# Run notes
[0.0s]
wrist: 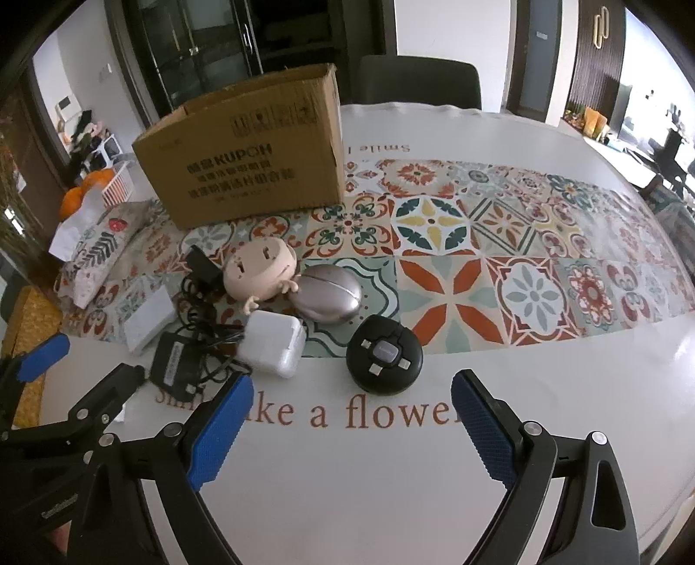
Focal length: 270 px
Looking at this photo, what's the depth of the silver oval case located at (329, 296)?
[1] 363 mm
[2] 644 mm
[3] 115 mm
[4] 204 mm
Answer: 4
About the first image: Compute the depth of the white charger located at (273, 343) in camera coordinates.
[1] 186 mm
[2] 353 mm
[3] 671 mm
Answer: 1
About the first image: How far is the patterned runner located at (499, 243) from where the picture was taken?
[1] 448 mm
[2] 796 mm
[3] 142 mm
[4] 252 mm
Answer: 4
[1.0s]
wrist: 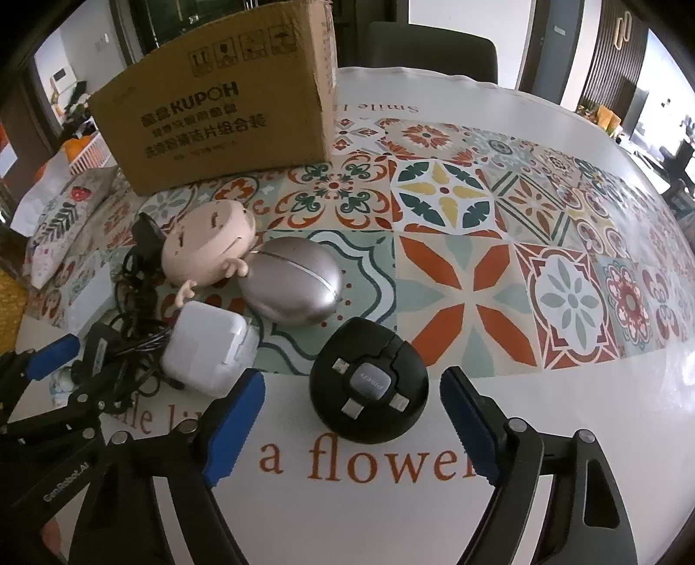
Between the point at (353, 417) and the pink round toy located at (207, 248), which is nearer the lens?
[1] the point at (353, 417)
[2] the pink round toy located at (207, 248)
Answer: 1
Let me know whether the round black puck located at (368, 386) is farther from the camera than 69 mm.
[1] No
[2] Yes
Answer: 2
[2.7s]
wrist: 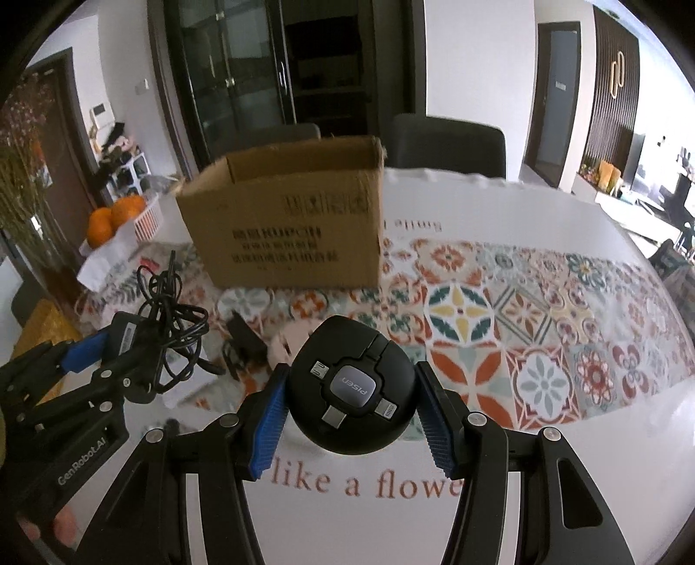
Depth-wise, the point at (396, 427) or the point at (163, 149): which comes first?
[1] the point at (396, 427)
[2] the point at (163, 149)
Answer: 1
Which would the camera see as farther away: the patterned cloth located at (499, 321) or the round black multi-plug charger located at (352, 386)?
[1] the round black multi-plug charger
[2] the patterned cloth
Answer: 2
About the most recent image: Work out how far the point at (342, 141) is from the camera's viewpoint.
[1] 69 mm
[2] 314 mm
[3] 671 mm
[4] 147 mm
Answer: 2
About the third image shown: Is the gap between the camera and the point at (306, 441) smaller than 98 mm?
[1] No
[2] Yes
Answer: 1
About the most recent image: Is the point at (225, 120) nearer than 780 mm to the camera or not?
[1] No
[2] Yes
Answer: 1
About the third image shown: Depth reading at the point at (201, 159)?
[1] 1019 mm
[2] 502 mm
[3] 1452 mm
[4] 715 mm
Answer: 3
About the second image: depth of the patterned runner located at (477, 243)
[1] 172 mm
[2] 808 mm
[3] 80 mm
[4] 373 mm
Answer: 1
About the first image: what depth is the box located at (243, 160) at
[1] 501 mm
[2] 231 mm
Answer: 2
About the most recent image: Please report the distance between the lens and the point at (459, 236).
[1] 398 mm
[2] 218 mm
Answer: 1
